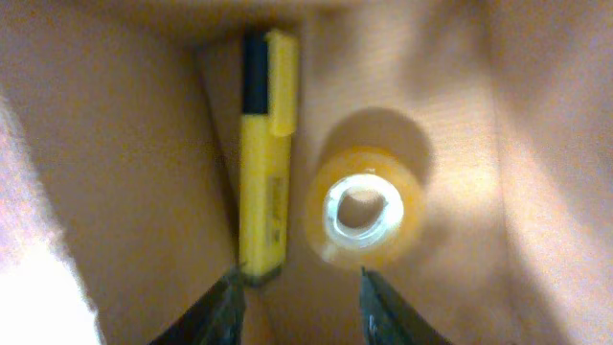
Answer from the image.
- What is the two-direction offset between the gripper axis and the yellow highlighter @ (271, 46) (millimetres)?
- To center the yellow highlighter @ (271, 46) on the tool axis, the gripper moves 14 mm left and 65 mm up.
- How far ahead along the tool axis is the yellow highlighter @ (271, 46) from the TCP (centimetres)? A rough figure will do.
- About 7 cm.
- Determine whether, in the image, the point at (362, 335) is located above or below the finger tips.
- In the image, the point at (362, 335) is below the finger tips.
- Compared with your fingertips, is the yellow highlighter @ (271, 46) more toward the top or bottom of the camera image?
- The yellow highlighter @ (271, 46) is nearer the top of the camera image than the fingertips.
